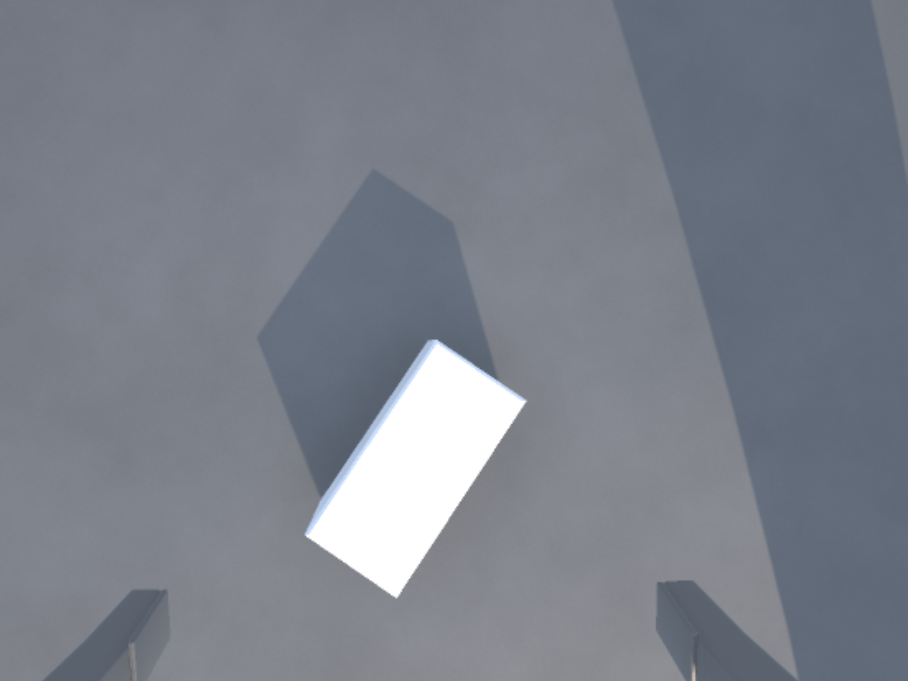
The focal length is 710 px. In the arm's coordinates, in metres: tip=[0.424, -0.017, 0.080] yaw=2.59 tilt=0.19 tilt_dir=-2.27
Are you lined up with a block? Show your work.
Block: pixel (414, 467)
Where the gripper would land: (403, 502)
Gap right in the picture ≈ 0.003 m
Gap up in the picture ≈ 0.012 m
Picture right, in the arm's axes = (cos(yaw), sin(yaw)) = (cos(2.59), sin(2.59)) = (-0.852, 0.524)
Picture up, in the arm's axes = (-sin(yaw), cos(yaw)) = (-0.524, -0.852)
Move = gap right * picture right + gap up * picture up = 0.003 * (-0.852, 0.524) + 0.012 * (-0.524, -0.852) = (-0.009, -0.009) m
Target = tip + move = (0.424, -0.017) + (-0.009, -0.009) = (0.415, -0.026) m
Length of the move = sqrt((-0.009)^2 + (-0.009)^2) = 0.013 m
Lined up (within 0.02 m)? 0.013 < 0.02, so yes
